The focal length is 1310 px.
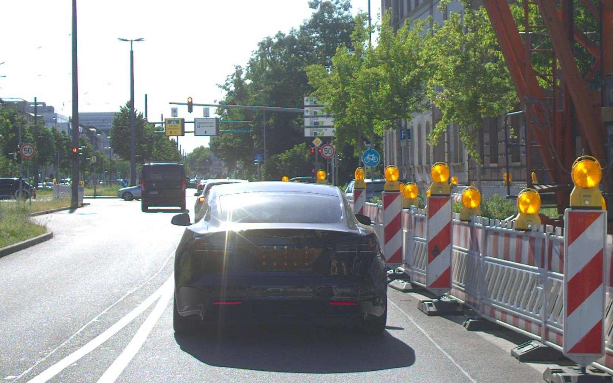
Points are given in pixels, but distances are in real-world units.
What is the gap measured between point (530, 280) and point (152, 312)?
467 cm

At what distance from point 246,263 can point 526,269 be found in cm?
264

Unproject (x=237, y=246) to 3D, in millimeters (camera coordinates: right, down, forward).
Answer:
(-587, 464, 11114)

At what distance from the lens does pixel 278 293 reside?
10.9m

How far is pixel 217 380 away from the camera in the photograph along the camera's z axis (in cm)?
997

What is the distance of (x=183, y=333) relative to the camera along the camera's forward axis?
1179 centimetres

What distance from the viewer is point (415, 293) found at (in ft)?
56.2

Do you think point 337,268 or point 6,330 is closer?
point 337,268

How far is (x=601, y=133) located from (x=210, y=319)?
222 inches

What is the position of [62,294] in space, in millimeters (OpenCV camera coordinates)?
(-3084, 1292, 16532)

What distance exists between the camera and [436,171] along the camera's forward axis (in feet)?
203

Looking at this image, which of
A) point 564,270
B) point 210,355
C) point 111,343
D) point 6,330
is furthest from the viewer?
point 6,330

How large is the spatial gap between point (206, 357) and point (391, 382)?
184 cm

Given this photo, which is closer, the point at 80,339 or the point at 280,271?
the point at 280,271

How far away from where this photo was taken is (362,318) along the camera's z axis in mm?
11192

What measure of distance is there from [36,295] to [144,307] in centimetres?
183

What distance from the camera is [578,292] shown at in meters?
9.33

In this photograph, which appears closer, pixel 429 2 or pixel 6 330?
pixel 6 330

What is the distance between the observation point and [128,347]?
37.5 feet

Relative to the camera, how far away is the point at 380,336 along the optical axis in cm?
1199

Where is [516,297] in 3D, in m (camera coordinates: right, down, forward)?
(1.95, 0.98, 12.18)

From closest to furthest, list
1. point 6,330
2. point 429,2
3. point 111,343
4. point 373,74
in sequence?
point 111,343 < point 6,330 < point 373,74 < point 429,2

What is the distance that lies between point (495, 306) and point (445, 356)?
1.79 metres
